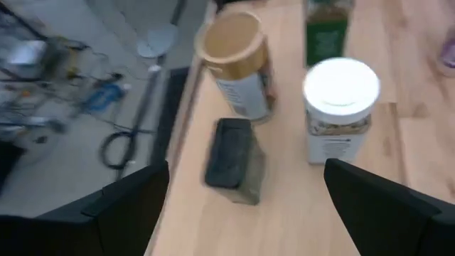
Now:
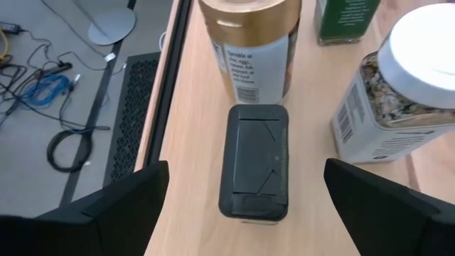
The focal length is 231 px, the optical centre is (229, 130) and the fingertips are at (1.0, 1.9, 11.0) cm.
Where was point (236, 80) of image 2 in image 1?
[230, 101]
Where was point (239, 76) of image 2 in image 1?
[231, 98]
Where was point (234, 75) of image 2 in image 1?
[229, 97]
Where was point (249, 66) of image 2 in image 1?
[235, 92]
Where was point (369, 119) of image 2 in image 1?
[308, 130]
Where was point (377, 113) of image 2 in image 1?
[309, 126]
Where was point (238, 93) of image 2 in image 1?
[234, 109]
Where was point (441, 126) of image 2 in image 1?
[351, 135]
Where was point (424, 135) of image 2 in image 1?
[346, 142]
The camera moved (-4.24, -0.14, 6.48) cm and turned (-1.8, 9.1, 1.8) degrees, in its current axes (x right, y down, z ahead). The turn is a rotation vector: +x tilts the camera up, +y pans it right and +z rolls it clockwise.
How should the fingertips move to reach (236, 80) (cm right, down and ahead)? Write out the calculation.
Match in image 1: (230, 101)
Lens distortion: small
With the camera's turn undone = (230, 101) rotated by (1.8, -9.1, -1.8) degrees = (192, 94)
Disparity in x = 192 - 236 = -44 px
Pixels from centre = 192 - 229 = -37 px
Depth = (focal length × move right - pixels from centre × move ahead) / disparity = (231 × (-4.24) - (-37) × 6.48) / (-44) = (-979.44 - (-239.76)) / (-44) = -739.68 / (-44) = 16.8 cm
Right of the camera = (x - centre x) × depth / focal length = (236 - 229) × 16.8 / 231 = 0.5 cm
Down from the camera = (y - centre y) × depth / focal length = (80 - 130) × 16.8 / 231 = -3.6 cm
Offset = (right, down, depth) - fingertips = (0.5, -3.6, 16.8) - (1.0, 1.9, 11.0) = (-0.5, -5.5, 5.8) cm
Between the fingers? no
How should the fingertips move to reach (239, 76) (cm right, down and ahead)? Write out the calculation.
Match in image 1: (231, 98)
Lens distortion: small
With the camera's turn undone = (231, 98) rotated by (1.8, -9.1, -1.8) degrees = (193, 91)
Disparity in x = 193 - 239 = -46 px
Pixels from centre = 193 - 229 = -36 px
Depth = (focal length × move right - pixels from centre × move ahead) / disparity = (231 × (-4.24) - (-36) × 6.48) / (-46) = (-979.44 - (-233.28)) / (-46) = -746.16 / (-46) = 16.2 cm
Right of the camera = (x - centre x) × depth / focal length = (239 - 229) × 16.2 / 231 = 0.7 cm
Down from the camera = (y - centre y) × depth / focal length = (76 - 130) × 16.2 / 231 = -3.8 cm
Offset = (right, down, depth) - fingertips = (0.7, -3.8, 16.2) - (1.0, 1.9, 11.0) = (-0.3, -5.7, 5.2) cm
Between the fingers? no
